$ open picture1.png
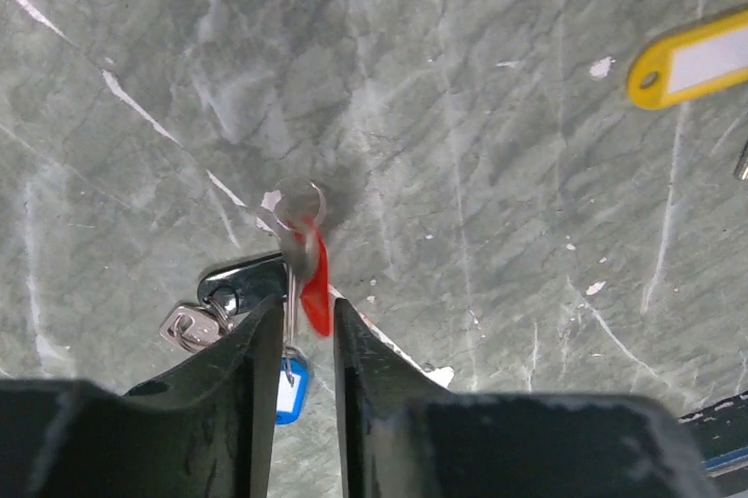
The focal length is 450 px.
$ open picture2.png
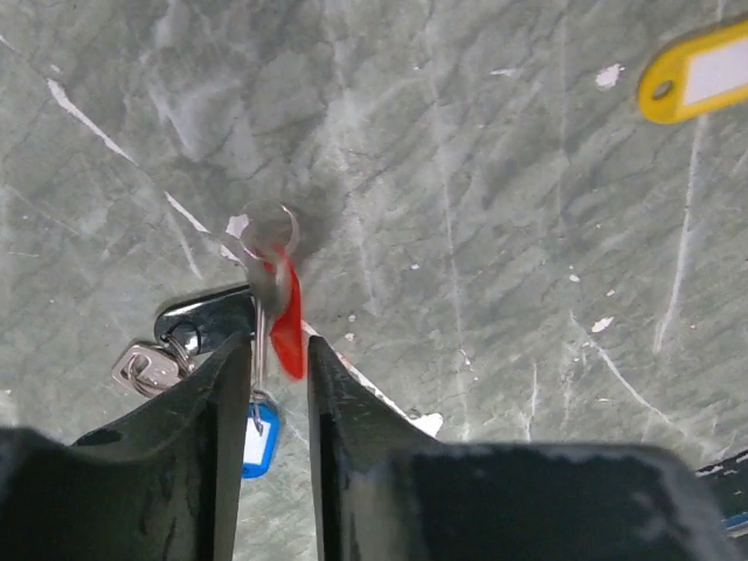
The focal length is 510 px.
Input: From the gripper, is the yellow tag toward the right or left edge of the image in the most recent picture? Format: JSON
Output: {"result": "right"}
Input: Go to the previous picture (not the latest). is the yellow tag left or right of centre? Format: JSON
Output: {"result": "right"}
